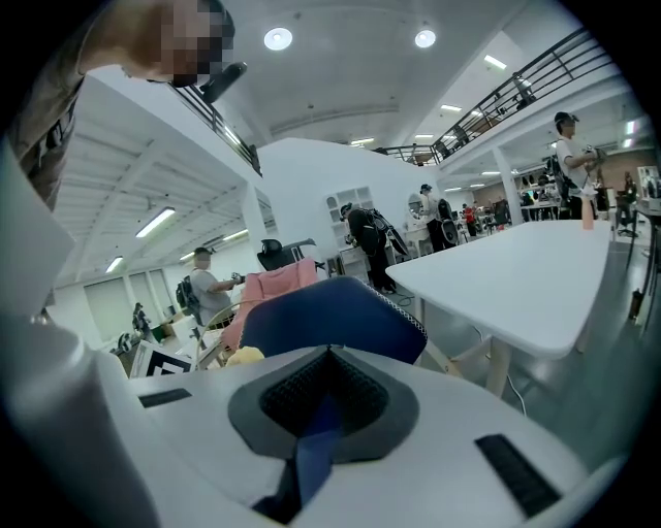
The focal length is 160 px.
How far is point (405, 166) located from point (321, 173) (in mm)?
1973

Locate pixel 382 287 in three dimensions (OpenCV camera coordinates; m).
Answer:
(0.837, 0.317, 2.461)

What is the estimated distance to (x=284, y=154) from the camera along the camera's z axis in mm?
2852

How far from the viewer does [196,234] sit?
3.75m

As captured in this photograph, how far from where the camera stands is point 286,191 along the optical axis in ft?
9.70

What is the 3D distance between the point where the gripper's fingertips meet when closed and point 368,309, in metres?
0.26

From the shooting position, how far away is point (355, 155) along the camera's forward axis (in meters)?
2.92

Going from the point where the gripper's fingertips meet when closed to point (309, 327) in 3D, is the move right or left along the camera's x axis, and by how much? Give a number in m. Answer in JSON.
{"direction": "left", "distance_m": 0.040}

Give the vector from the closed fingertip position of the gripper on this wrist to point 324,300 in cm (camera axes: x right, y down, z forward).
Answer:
(-0.8, 2.2, 24.2)

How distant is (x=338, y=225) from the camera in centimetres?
300.7

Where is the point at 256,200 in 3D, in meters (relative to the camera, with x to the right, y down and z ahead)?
(-1.279, -1.157, 2.410)

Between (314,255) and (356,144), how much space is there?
712.8cm

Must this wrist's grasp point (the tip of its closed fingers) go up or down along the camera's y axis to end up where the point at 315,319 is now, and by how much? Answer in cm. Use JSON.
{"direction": "down", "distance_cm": 6.0}

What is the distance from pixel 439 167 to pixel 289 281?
20.629 ft

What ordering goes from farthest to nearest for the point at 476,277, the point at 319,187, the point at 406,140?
the point at 406,140 → the point at 319,187 → the point at 476,277

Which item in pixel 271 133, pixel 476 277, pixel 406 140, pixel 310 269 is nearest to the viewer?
pixel 476 277

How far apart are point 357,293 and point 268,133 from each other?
21.172 ft

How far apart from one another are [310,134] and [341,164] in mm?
4093

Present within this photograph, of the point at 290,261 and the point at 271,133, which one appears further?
the point at 271,133

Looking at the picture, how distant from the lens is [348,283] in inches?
14.68

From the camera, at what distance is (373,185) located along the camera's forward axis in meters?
3.00

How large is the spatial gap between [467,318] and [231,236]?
541.3 cm

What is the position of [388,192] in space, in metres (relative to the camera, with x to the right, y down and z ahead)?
(1.238, -1.627, 3.052)

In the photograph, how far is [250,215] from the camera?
230.4 cm

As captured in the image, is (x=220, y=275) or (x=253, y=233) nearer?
(x=253, y=233)

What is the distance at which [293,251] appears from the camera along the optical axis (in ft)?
6.54

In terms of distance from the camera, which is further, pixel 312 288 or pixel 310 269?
pixel 310 269
